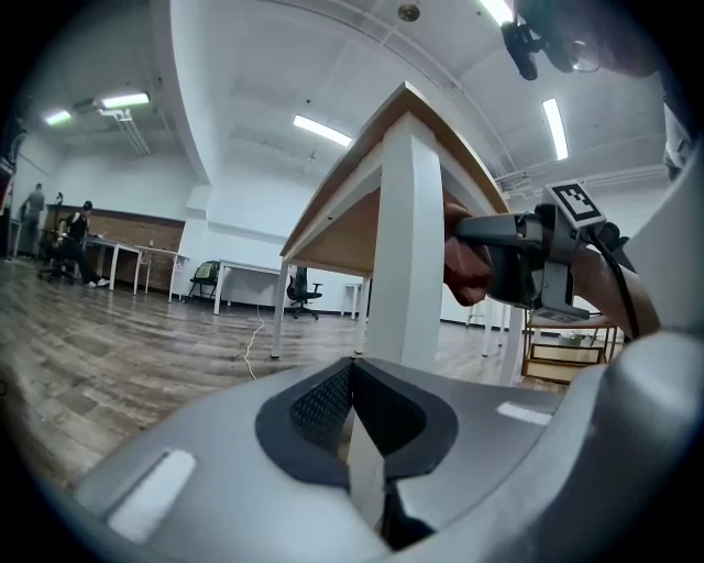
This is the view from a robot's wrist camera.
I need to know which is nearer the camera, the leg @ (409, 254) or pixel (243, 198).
the leg @ (409, 254)
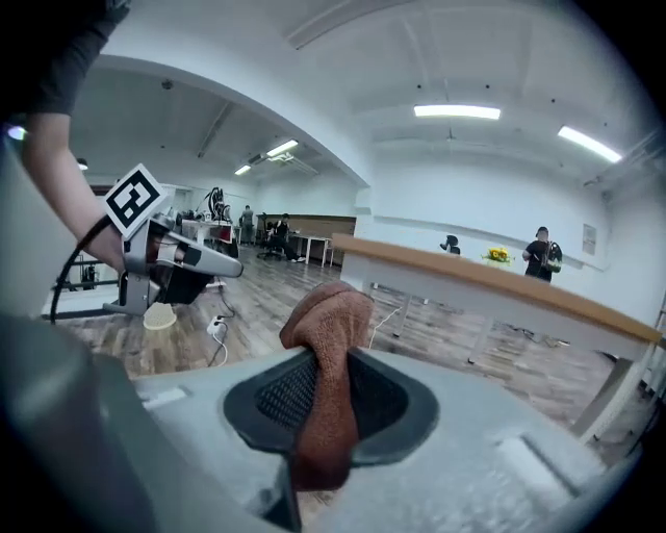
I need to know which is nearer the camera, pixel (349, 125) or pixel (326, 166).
pixel (349, 125)
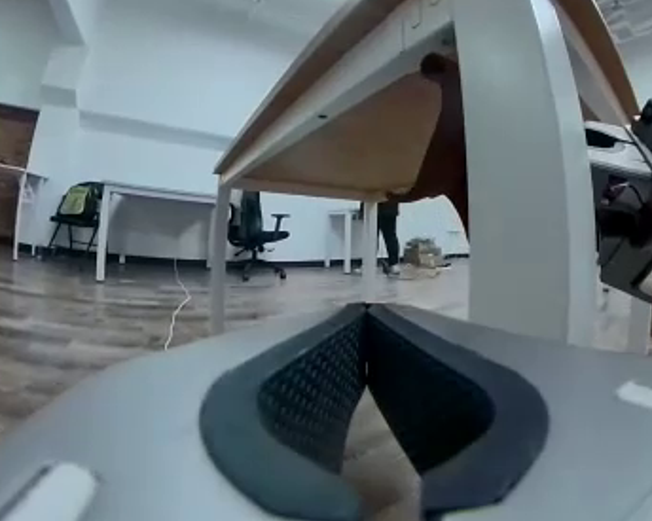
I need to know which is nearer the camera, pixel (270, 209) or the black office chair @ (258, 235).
the black office chair @ (258, 235)
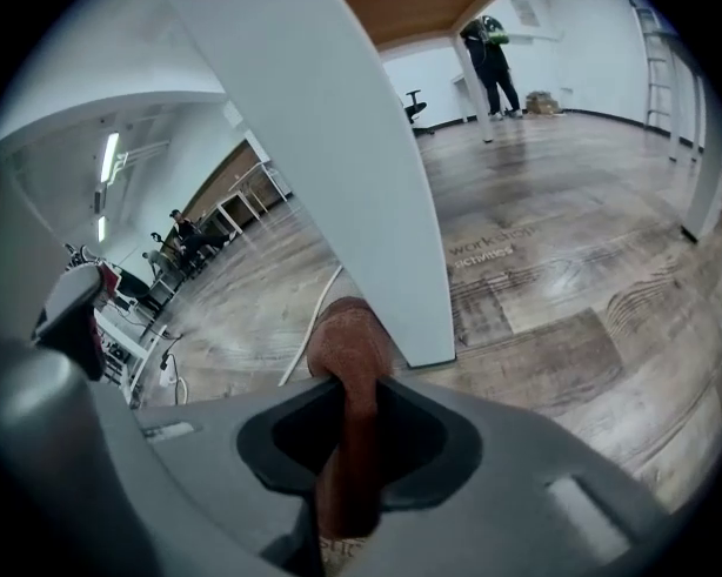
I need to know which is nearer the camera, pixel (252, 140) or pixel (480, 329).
pixel (480, 329)
